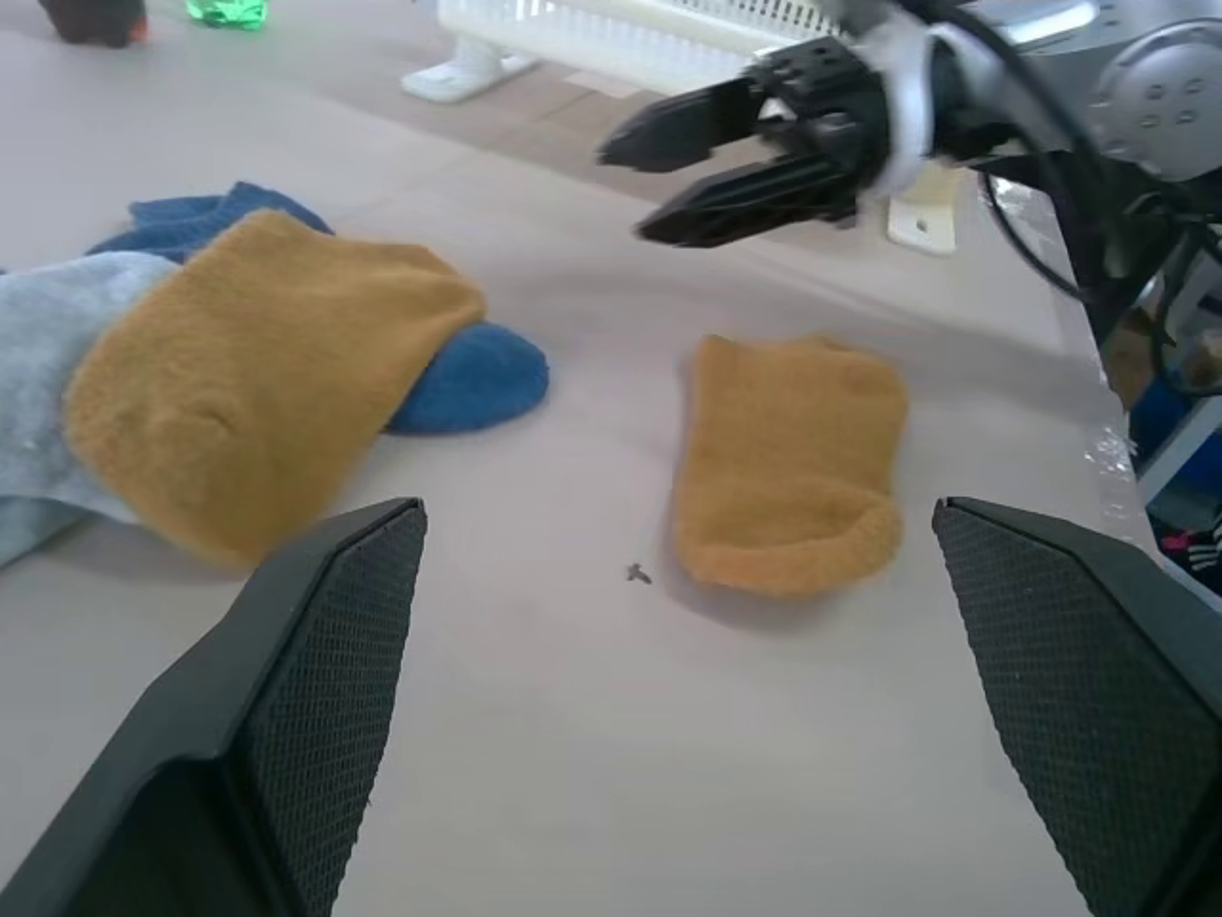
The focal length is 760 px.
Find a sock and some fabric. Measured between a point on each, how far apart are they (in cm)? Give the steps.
Sock: at (787, 514), depth ≈ 24.5 cm
Fabric: at (226, 409), depth ≈ 20.4 cm
Offset in the image plane ≈ 16.5 cm
Depth offset = 24.5 - 20.4 = 4.1 cm
Distance = √(offset in the image plane² + depth offset²) = √(16.5² + 4.1²) = 17.0 cm
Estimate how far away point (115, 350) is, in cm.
19.5
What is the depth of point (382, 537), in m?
0.086
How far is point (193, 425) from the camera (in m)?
0.194
